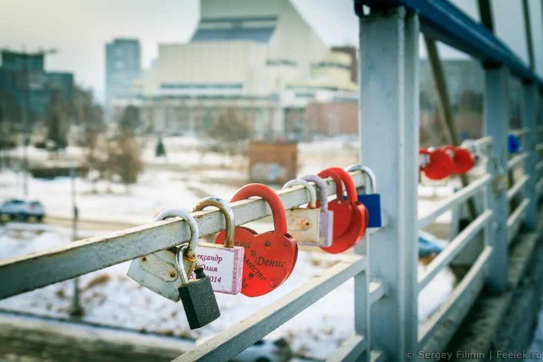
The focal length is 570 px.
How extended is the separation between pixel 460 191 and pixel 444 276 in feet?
46.1

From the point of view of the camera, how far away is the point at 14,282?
1.18 ft

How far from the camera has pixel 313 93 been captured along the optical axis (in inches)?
1900

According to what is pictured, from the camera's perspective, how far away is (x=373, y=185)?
0.97 metres

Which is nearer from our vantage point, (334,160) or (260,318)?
(260,318)

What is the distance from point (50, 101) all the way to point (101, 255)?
162ft

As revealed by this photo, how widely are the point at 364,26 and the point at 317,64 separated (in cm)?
5584

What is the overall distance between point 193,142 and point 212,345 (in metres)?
45.4

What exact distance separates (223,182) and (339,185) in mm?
33534

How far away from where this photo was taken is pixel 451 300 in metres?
1.71

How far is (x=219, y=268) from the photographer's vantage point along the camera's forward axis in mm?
530

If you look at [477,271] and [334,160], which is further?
[334,160]

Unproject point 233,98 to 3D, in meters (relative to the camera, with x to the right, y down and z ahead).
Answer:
(-3.31, -7.27, 49.56)

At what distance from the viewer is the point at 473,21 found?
1.64 metres

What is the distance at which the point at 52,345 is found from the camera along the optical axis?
17578 mm

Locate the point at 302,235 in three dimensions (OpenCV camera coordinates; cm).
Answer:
(4, 7, 71)

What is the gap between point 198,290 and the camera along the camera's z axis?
0.47 metres

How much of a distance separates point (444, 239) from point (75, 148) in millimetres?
30722

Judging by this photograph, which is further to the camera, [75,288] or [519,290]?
[75,288]

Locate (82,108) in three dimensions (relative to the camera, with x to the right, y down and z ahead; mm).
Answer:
(-13774, -5280, 41125)

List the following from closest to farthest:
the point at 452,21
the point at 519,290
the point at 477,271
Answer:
1. the point at 452,21
2. the point at 477,271
3. the point at 519,290

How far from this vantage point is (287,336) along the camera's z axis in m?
13.7

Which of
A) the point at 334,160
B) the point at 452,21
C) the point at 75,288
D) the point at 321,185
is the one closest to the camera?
the point at 321,185
